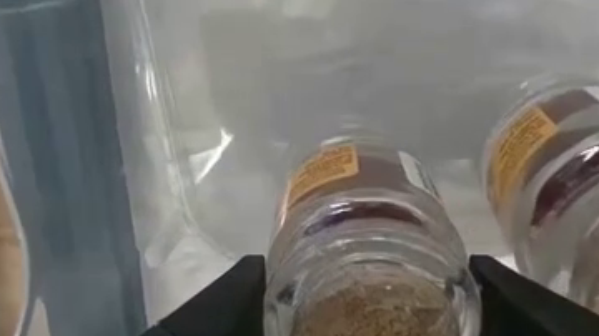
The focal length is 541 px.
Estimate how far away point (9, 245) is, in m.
0.168
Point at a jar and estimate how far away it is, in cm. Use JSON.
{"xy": [375, 295], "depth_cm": 7.9}
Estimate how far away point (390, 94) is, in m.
0.136
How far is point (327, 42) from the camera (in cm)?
13.3
